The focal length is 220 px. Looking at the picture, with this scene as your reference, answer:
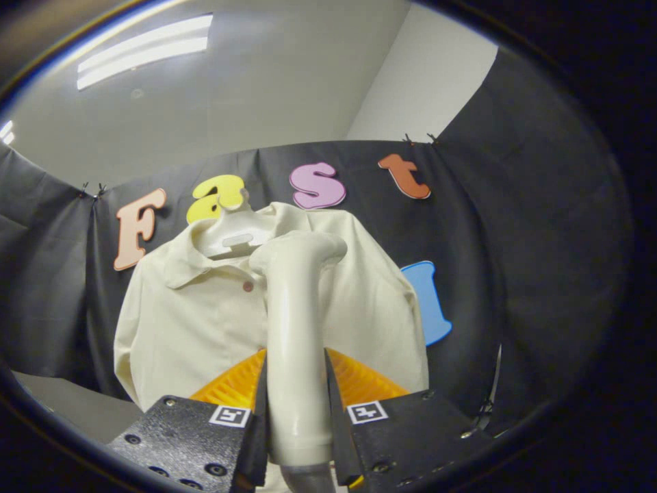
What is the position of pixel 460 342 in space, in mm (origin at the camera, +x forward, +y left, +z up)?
(558, -429, -332)

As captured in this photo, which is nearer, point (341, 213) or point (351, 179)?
point (341, 213)

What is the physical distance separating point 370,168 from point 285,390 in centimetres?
90.8

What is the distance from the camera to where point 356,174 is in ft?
2.712

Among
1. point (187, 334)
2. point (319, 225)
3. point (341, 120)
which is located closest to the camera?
point (187, 334)

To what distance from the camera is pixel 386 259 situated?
1.051 feet

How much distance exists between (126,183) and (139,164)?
1256 millimetres

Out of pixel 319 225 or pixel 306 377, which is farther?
pixel 319 225

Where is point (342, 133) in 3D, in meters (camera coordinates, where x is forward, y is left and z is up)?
(2.140, -0.189, 1.391)

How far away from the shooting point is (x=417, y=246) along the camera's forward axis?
704mm

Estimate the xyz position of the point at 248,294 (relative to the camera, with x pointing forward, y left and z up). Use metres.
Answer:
(0.260, 0.099, -0.069)

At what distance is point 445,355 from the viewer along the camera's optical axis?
21.66 inches

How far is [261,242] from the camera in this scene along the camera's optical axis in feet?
0.988

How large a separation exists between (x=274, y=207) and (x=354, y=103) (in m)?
2.077

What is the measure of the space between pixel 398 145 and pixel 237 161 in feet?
2.464

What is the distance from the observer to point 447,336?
22.63 inches

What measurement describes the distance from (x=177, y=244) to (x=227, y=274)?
0.104 meters

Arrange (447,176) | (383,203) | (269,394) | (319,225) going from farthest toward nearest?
(447,176)
(383,203)
(319,225)
(269,394)

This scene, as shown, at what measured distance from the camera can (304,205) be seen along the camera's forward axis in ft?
2.407

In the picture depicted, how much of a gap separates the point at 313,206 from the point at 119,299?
77.7cm

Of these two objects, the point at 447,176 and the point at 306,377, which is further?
the point at 447,176

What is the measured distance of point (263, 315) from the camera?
9.79 inches

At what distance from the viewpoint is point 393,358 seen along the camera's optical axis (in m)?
0.240
